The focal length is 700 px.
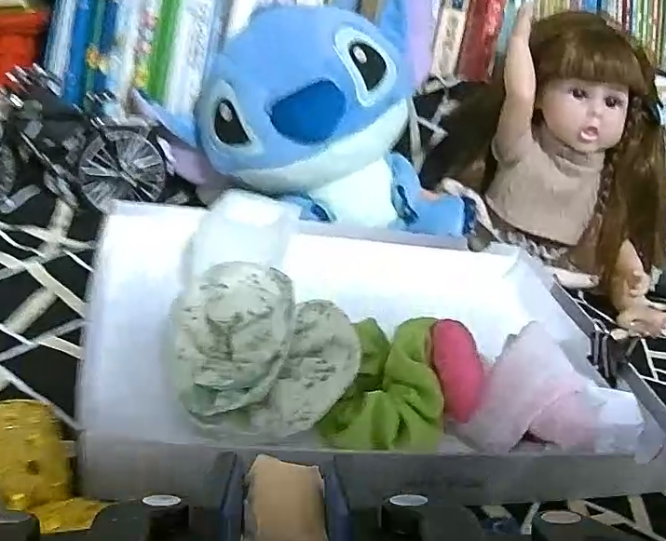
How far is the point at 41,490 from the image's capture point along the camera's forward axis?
0.696 feet

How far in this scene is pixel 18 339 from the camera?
1.085 feet

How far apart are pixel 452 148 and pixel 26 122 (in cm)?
34.0

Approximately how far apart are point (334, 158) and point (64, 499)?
0.30 metres

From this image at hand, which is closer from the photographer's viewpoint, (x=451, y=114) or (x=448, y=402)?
(x=448, y=402)

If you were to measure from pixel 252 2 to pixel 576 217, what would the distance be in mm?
301

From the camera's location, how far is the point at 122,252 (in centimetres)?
42.6

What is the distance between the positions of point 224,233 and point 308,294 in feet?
0.25

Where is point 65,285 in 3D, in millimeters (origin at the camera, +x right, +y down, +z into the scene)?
(-158, 8, 392)

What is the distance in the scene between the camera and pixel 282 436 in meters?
0.29

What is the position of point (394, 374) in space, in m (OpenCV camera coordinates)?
(0.028, 0.047, 0.312)

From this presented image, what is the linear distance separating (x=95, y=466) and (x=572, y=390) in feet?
0.73

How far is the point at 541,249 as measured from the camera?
54.7cm

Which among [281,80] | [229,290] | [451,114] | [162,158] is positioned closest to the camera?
[229,290]

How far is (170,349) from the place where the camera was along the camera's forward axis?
300mm

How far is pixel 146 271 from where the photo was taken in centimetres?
41.5

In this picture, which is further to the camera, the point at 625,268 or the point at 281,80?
the point at 625,268

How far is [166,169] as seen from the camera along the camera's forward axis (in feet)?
1.66

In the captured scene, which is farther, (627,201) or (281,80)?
(627,201)

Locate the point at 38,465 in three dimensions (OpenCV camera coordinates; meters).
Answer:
(-0.101, 0.067, 0.218)

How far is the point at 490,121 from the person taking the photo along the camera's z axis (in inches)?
21.57

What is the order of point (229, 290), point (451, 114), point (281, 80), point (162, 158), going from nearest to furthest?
point (229, 290) → point (281, 80) → point (162, 158) → point (451, 114)

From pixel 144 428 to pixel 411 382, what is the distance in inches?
4.76
